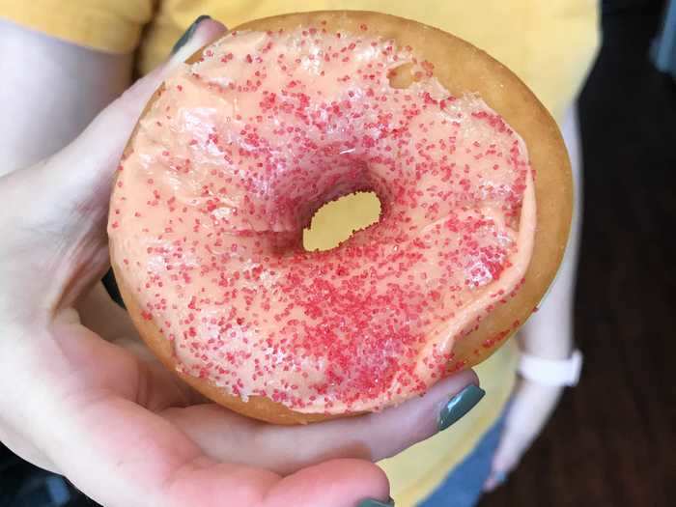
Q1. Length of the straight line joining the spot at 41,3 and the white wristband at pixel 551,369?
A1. About 538 millimeters apart.

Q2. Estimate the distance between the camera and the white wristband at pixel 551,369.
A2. I'd say 950 millimeters.

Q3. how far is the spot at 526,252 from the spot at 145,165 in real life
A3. approx 217 millimeters

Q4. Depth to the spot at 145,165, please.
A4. Around 603 millimeters.

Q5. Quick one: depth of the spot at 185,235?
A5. 598 millimeters, roughly.

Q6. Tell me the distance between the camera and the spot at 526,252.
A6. Close to 582 millimeters.

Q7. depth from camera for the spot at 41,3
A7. Depth: 654 millimeters.

